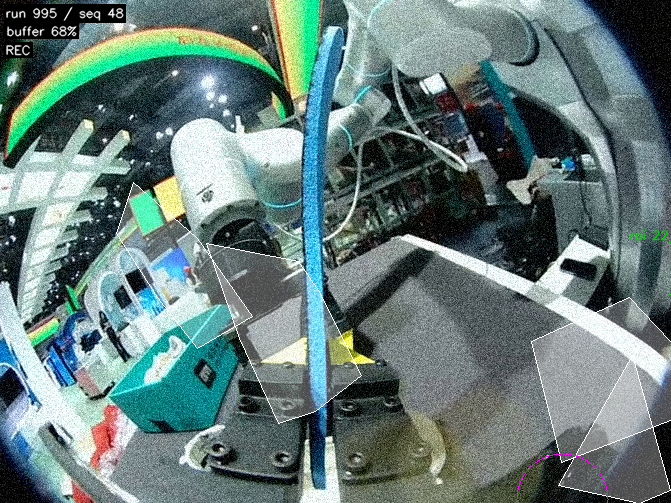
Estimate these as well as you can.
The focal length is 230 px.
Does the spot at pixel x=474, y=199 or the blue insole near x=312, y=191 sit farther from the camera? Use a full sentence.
Of the pair the spot at pixel x=474, y=199 and the blue insole near x=312, y=191, the one farther out is the spot at pixel x=474, y=199.
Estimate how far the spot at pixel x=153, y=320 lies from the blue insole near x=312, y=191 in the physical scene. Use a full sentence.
The distance of the blue insole near x=312, y=191 from the spot at pixel x=153, y=320 is about 5.84 metres.
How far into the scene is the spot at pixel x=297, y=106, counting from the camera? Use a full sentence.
The range from the camera to the spot at pixel x=297, y=106 is 5.88 metres.
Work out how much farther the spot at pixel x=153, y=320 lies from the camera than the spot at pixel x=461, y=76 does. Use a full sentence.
Taking the spot at pixel x=461, y=76 as the reference, the spot at pixel x=153, y=320 is farther away by 0.59 metres.
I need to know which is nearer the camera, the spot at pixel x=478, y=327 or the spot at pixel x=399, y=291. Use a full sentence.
Checking the spot at pixel x=478, y=327 against the spot at pixel x=399, y=291, the one with less depth is the spot at pixel x=478, y=327.
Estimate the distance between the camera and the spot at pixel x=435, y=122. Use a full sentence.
The camera sees the spot at pixel x=435, y=122 at a depth of 2.05 metres.
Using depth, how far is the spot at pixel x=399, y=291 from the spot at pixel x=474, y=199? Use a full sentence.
The segment joining the spot at pixel x=399, y=291 and the spot at pixel x=474, y=199 has a length of 2.40 metres.
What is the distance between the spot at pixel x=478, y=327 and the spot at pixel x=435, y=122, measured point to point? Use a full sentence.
Measured in 3D, the distance from the spot at pixel x=478, y=327 to the spot at pixel x=435, y=122 is 2.47 metres.
